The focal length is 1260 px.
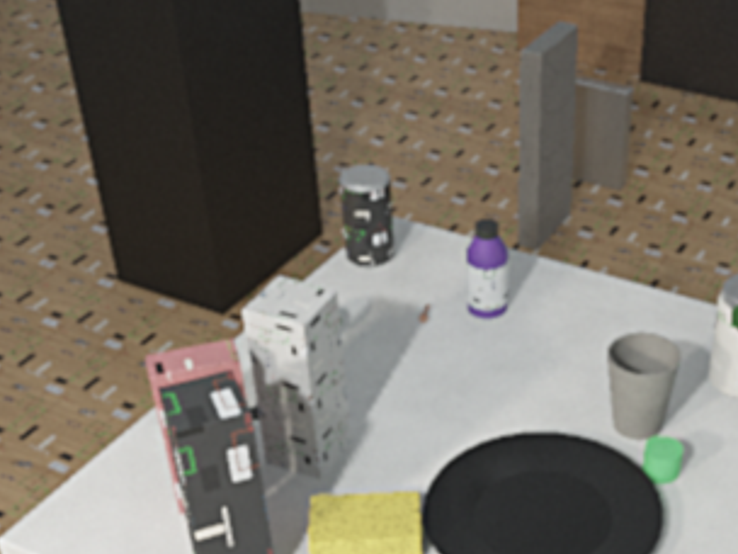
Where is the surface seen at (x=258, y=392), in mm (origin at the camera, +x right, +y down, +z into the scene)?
(-114, 120, 1319)

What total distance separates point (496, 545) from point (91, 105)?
1.913 metres

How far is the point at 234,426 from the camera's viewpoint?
1.111m

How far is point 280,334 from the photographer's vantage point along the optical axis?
125.7cm

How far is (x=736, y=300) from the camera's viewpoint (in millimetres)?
1353

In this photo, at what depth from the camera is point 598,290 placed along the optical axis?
1.619 m

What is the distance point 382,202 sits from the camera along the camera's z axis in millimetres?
1645

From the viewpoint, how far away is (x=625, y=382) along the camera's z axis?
4.325ft

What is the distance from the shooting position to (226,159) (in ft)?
9.432

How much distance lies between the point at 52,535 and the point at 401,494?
0.357 metres

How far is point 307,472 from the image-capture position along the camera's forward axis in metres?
1.349

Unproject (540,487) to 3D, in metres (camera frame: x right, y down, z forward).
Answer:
(0.179, 0.221, 1.306)
